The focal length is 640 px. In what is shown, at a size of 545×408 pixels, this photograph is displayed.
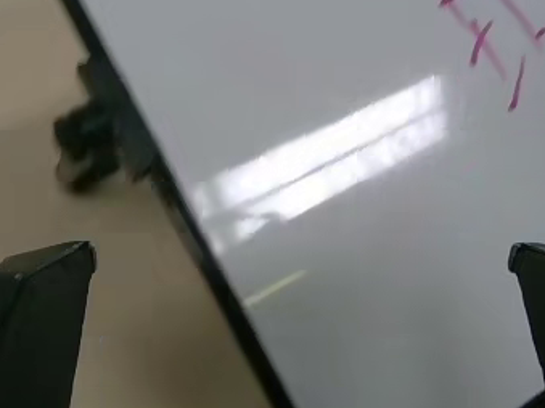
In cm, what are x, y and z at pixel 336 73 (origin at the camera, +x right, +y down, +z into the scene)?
(1.8, -3.7, 18.1)

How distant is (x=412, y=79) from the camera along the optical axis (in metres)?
0.188

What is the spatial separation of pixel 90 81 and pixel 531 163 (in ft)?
0.424

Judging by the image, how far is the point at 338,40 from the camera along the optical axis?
184 mm

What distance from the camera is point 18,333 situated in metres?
0.071

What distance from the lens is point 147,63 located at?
0.165m

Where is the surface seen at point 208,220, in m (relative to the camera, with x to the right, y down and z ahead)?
(-0.016, 0.004, 0.160)

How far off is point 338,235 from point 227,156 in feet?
0.117

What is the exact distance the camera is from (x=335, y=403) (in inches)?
6.06

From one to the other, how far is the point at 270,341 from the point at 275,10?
92 mm

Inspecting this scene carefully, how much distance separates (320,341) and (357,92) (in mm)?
71

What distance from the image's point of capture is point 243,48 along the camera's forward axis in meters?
0.174

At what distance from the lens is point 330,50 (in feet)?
0.598

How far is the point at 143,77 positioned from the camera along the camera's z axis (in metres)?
0.164

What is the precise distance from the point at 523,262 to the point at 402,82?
0.312 ft

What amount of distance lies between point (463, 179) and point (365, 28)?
0.173 feet

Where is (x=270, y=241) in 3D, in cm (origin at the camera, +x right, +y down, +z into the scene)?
(0.0, 1.0, 16.2)

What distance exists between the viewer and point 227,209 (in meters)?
0.162
